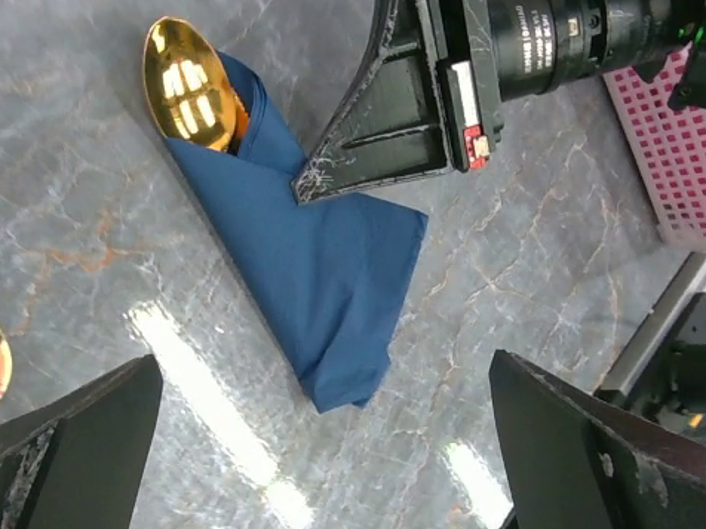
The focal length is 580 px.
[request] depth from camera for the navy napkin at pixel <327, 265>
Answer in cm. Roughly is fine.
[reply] ~32 cm
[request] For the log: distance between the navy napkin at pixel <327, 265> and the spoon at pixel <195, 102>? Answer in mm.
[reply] ~107 mm
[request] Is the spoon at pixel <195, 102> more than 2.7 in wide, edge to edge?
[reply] No
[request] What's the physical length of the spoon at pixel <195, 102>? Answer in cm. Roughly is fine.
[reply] ~7 cm
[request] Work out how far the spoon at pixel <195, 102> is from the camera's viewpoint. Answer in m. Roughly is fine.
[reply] ~0.28 m
